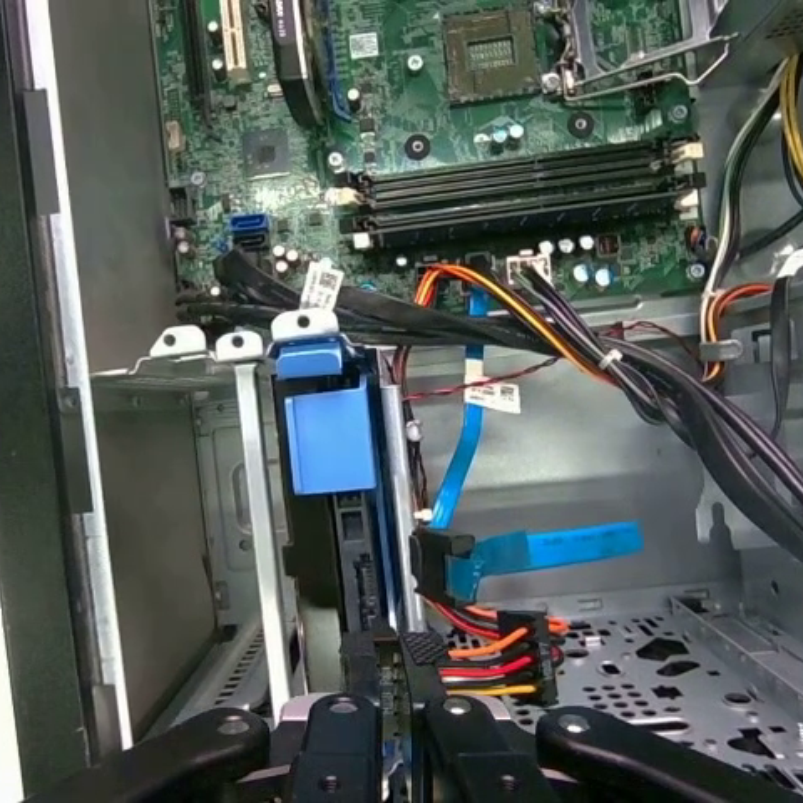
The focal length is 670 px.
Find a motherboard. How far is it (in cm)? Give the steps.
Pixel: (380, 138)
Edges: (166, 150), (700, 150)
Size in the image = 700 - 166 = 534 px
Physical size ~ 24.0 cm
Distance = focal length * physical size / size in the image = 670 * 24.0 / 534 = 30.1 cm
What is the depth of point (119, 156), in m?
0.250
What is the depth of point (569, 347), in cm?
25.0
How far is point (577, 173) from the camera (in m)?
0.295
